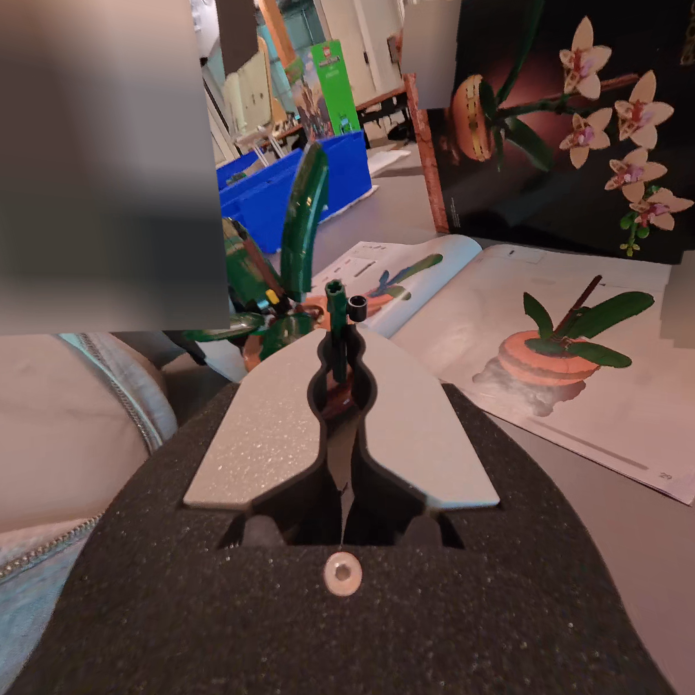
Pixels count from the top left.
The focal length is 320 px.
[INFO] nearer to lens (the spot at <61, 663> / the spot at <181, 491>): The spot at <61, 663>
[INFO] estimated 3D distance, the spot at <329, 434> to the spot at <61, 663>: 0.188 metres
[INFO] straight-line distance the spot at <376, 206> to the spot at <424, 456>: 0.578 metres
[INFO] deeper object, the spot at <329, 434> vs the spot at <375, 53>: The spot at <375, 53>
